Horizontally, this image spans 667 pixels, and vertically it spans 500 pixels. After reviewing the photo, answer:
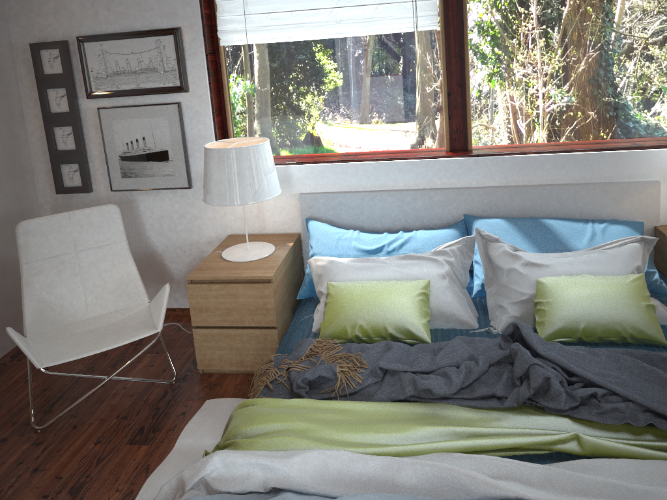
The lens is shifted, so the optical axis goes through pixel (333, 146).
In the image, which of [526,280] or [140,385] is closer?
[526,280]

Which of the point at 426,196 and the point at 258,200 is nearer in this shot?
the point at 258,200

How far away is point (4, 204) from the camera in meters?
3.22

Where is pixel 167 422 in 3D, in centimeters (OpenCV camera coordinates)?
(-72, 119, 246)

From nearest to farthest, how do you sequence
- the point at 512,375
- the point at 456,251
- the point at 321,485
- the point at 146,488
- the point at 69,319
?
the point at 321,485 < the point at 512,375 < the point at 146,488 < the point at 456,251 < the point at 69,319

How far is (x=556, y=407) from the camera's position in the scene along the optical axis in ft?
5.66

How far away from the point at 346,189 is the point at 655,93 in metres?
1.70

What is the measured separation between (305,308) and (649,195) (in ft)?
5.98

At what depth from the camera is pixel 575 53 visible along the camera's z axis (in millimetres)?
2979

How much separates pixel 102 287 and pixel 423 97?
1.99 m

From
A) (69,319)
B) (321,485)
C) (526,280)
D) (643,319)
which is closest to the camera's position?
(321,485)

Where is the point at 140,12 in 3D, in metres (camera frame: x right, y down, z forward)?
(-1.08, -0.75, 3.17)

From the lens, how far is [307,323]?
103 inches

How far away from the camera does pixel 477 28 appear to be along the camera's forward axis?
120 inches

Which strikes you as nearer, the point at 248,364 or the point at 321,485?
the point at 321,485

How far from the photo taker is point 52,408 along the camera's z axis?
8.61ft

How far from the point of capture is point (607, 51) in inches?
116

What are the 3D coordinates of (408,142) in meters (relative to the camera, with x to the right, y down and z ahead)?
(0.42, -0.03, 3.21)

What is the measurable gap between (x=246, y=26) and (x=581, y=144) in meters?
1.94

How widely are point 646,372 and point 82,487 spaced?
6.66 feet

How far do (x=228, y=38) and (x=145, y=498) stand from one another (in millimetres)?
2232

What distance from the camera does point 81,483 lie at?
2139 millimetres

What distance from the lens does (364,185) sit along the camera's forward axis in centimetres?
315
